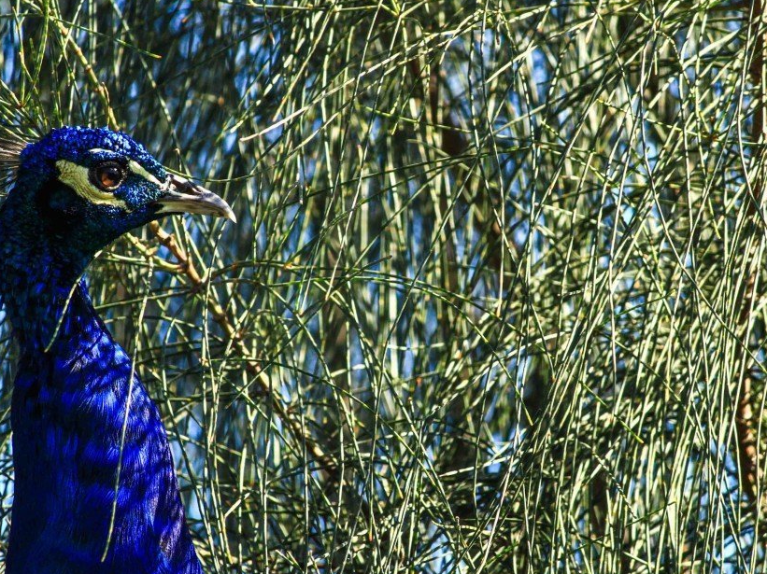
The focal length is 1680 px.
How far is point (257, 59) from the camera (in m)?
0.947
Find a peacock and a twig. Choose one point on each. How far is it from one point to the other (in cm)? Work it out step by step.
Peacock: pixel (76, 372), depth ≈ 76.9 cm
Twig: pixel (245, 351), depth ≈ 81.0 cm
Difference in the image plane ≈ 7.6 cm
Depth difference = 81.0 - 76.9 = 4.1 cm
Straight-line distance = √(difference in the image plane² + depth difference²) = √(7.6² + 4.1²) = 8.6 cm
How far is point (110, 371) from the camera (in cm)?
77.4
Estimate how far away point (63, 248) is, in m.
0.785
